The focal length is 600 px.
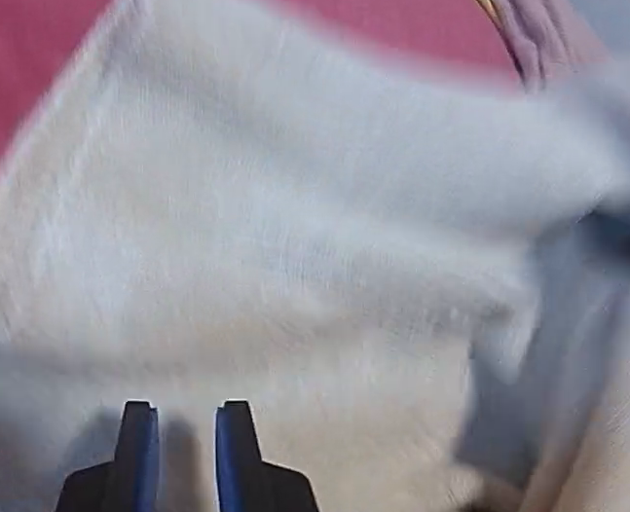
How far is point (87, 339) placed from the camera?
0.457ft

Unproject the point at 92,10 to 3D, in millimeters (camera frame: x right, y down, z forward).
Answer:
(-76, -89, 191)

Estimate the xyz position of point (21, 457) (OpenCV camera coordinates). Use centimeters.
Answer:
(-6.5, 4.7, 12.0)

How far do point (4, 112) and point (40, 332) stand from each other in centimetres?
6.8

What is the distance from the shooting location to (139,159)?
6.42 inches

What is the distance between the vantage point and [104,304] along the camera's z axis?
145mm

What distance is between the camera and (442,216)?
212 mm

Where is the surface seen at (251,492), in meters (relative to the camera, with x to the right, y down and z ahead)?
(-0.009, 0.038, 0.091)

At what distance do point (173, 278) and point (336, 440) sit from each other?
6.9 cm

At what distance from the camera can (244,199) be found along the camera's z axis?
180 mm

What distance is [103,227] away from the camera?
0.494ft

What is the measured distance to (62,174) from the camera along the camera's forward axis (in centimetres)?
14.8

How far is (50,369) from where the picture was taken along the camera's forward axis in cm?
13.1

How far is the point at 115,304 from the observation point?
0.481ft

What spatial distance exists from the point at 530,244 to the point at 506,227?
0.049 feet
